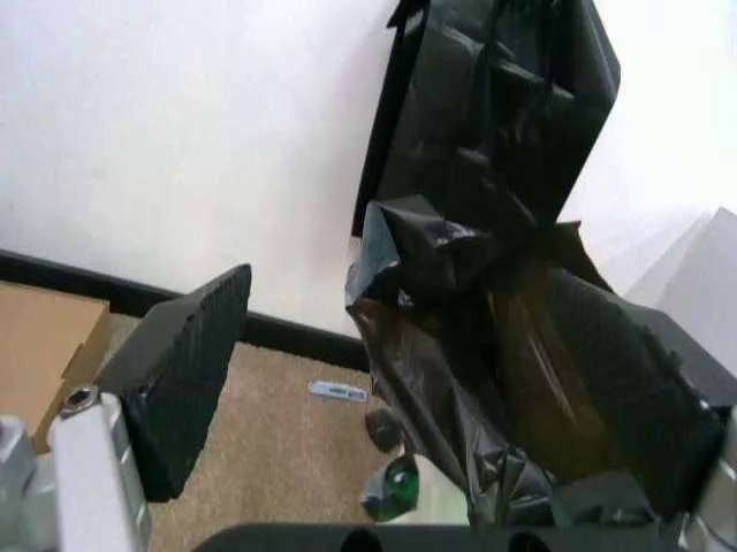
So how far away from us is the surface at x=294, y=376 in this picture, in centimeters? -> 66.7 centimeters
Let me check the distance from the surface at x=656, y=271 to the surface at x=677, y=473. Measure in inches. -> 32.8 inches
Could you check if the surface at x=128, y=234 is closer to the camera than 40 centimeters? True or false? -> false
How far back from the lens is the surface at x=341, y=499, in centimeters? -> 54.2 centimeters
